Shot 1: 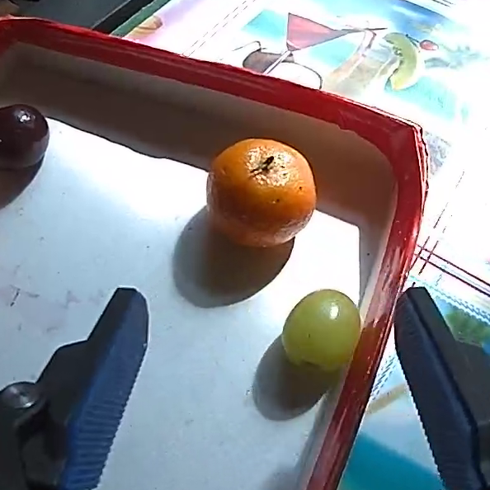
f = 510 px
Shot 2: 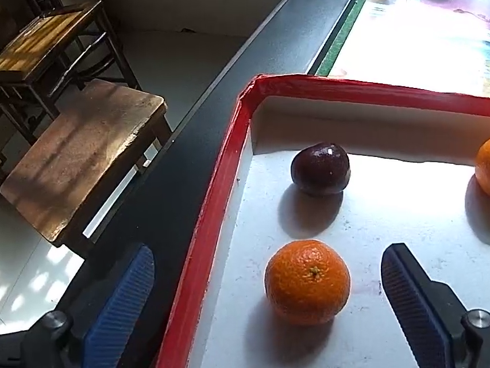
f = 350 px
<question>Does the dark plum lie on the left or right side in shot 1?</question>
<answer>left</answer>
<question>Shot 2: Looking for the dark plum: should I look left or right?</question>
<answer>right</answer>
